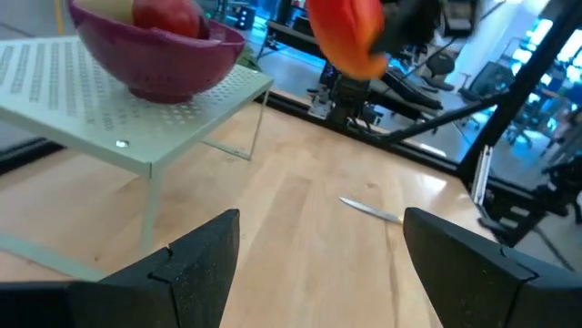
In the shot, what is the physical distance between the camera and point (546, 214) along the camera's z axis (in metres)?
0.76

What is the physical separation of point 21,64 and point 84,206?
0.16 meters

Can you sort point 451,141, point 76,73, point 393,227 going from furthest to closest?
point 451,141
point 393,227
point 76,73

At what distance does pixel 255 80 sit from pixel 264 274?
0.884ft

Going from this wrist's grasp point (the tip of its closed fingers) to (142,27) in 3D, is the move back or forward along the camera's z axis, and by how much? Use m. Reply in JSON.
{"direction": "forward", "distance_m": 0.103}

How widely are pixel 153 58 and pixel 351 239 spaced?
343 mm

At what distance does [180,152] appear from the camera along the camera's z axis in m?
0.23

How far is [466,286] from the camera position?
0.07 meters

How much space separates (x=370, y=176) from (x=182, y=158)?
37.9cm

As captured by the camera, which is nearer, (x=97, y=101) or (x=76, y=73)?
(x=97, y=101)

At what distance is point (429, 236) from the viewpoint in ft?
0.29

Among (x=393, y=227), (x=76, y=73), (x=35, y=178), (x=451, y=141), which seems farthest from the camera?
(x=451, y=141)

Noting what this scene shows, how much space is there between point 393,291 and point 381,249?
0.07 metres

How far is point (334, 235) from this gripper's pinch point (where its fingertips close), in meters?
0.33

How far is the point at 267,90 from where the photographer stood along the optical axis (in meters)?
0.46

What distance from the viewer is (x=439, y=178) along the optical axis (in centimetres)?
73.6

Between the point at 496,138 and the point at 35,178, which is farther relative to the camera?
the point at 496,138

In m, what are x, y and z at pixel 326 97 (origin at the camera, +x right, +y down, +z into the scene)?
(0.104, -0.217, 0.913)

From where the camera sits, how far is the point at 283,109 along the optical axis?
0.80m

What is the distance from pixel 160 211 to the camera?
14.50 inches

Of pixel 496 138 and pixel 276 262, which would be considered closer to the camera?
pixel 276 262

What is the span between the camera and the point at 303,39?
3.970 feet

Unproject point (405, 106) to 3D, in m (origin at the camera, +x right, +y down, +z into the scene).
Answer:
(0.424, -0.231, 1.113)

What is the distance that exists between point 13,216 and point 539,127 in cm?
540.2

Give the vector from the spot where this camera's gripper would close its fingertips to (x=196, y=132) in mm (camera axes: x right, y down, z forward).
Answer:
(-93, -49, 145)

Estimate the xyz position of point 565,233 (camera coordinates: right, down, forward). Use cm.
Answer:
(255.5, 62.4, 273.7)

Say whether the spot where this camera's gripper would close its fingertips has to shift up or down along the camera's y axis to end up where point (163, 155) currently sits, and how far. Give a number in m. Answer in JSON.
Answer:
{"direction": "up", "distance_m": 0.028}
